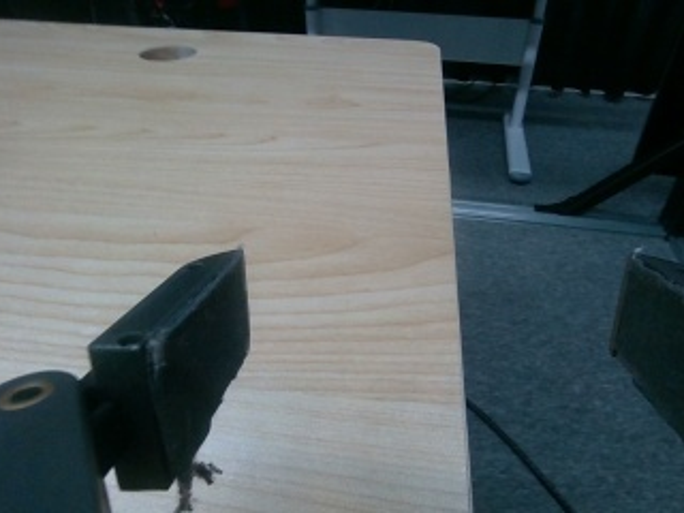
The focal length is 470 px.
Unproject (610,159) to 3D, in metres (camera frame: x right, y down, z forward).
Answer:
(1.009, -0.367, 1.659)

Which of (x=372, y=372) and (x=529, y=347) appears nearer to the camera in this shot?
(x=372, y=372)

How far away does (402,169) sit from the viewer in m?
0.269

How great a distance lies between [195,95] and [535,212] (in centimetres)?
123.1

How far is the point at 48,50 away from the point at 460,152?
145.5 cm

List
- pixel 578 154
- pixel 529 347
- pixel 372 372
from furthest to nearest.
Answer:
pixel 578 154
pixel 529 347
pixel 372 372

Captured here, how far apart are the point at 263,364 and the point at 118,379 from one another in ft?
0.323

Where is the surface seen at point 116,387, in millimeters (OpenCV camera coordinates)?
(-31, 18, 67)

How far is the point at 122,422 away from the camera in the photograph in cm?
6.8

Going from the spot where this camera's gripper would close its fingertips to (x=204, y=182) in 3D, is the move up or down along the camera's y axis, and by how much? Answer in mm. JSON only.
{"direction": "up", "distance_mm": 46}

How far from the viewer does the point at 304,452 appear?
0.451 feet

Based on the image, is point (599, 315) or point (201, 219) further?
point (599, 315)

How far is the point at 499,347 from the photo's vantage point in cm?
98.2

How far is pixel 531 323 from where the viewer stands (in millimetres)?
1033

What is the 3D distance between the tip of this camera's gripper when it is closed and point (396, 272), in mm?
87

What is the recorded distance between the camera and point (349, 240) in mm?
217

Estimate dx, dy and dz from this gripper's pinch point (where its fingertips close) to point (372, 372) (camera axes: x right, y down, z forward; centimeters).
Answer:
(-0.8, 3.3, 4.7)

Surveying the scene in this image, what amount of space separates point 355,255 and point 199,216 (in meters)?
0.081

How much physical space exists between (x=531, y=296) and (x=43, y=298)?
108.5cm

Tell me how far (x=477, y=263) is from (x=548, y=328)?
0.258 meters

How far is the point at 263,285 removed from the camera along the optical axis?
19.3cm

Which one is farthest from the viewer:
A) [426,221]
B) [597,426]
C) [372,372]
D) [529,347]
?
[529,347]

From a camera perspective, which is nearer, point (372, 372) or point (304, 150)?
point (372, 372)

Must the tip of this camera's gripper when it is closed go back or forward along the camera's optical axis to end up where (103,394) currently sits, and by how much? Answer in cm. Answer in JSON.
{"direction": "back", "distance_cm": 4.4}

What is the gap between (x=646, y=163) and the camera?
122.5 centimetres

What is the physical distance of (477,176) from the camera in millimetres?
1557

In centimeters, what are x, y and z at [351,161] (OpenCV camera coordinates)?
(0.6, -5.7, 27.8)
